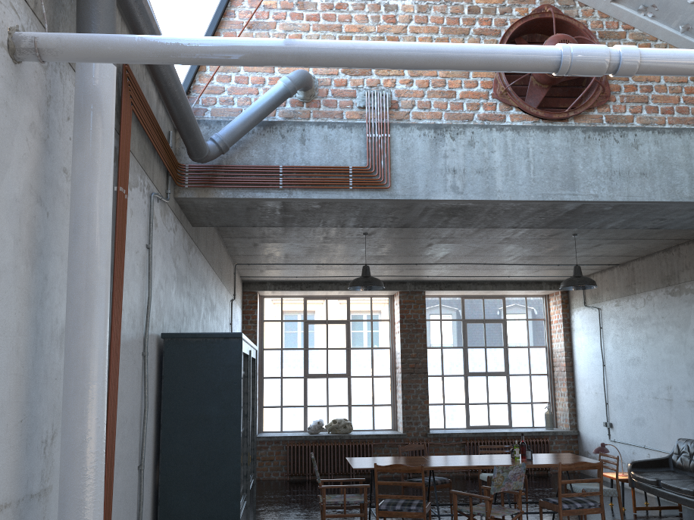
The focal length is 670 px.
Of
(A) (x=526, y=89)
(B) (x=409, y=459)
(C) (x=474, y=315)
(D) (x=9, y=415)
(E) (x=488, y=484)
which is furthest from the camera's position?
(C) (x=474, y=315)

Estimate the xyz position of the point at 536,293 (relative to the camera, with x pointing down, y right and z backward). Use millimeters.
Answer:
(721, 4088, -14585)

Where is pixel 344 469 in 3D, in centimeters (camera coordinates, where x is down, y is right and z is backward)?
(407, -5, -1303)

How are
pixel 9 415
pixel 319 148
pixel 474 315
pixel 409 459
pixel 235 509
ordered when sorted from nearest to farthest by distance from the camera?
pixel 9 415 → pixel 235 509 → pixel 319 148 → pixel 409 459 → pixel 474 315

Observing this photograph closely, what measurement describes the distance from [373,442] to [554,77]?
9251 millimetres

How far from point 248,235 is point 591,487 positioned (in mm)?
5521

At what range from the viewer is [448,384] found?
14484 mm

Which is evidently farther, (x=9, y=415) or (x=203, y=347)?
(x=203, y=347)

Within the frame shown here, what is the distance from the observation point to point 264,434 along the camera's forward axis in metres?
13.6

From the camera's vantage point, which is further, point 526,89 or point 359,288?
point 359,288

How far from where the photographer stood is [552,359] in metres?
14.7

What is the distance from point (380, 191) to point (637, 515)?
6.83 m

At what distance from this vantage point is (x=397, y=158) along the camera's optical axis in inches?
222

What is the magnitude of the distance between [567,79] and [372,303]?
8991 mm

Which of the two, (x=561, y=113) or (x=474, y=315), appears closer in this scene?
(x=561, y=113)

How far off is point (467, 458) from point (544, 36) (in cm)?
534

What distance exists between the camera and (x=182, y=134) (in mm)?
4647

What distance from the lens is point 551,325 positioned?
14.7 m

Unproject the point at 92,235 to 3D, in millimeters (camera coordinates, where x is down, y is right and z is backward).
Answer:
(-86, -906, -2377)

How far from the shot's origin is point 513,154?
5733 mm

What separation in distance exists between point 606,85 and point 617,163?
74cm

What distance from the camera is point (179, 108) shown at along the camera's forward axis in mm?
4238

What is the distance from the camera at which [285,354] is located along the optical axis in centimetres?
1429
